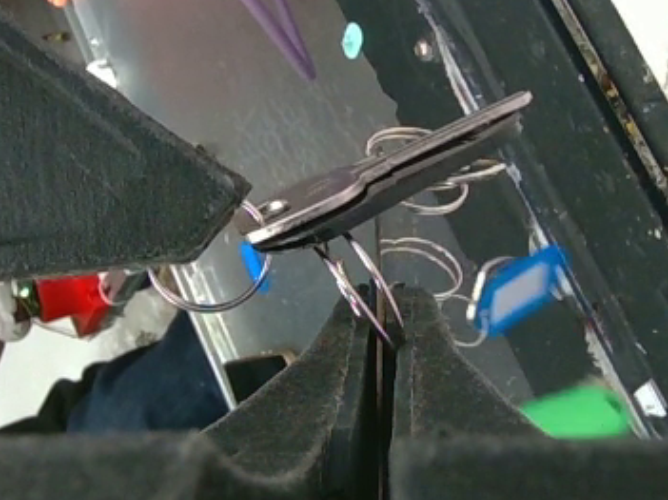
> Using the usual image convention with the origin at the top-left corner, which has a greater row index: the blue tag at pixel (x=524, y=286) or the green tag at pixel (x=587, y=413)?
the green tag
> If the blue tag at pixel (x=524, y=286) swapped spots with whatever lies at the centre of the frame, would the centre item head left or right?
right
